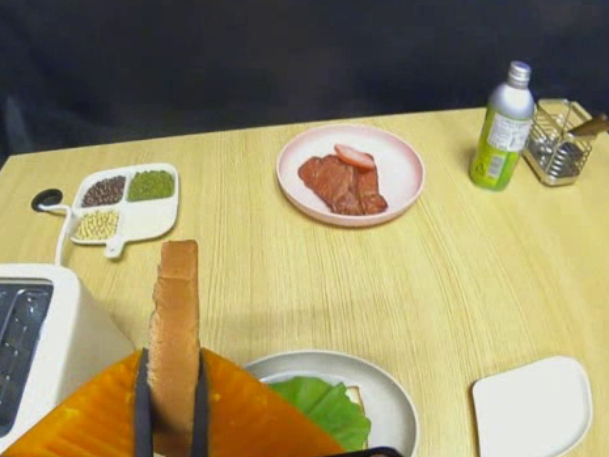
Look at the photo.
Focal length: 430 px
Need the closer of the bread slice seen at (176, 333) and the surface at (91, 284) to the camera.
the bread slice seen at (176, 333)

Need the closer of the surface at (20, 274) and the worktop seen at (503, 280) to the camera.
the surface at (20, 274)

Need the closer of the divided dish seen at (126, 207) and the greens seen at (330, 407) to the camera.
the greens

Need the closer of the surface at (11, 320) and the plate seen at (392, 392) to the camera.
the surface at (11, 320)

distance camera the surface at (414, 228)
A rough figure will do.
53 cm

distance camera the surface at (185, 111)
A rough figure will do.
77 cm

